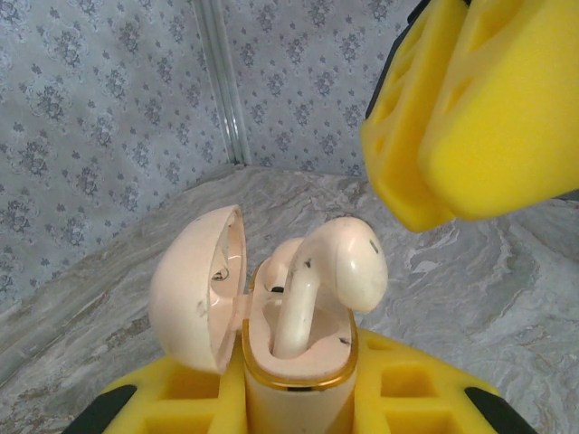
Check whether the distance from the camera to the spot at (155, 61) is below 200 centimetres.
Yes.
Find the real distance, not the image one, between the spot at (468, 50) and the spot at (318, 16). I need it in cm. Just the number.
69.0
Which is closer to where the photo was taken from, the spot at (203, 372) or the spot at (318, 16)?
spot at (203, 372)
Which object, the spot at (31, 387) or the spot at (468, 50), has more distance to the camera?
spot at (31, 387)
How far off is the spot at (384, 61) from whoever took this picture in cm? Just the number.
64.4
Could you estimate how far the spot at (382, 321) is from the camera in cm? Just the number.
38.9
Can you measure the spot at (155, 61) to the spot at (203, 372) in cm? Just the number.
73.0
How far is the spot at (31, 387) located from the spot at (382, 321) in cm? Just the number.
38.0
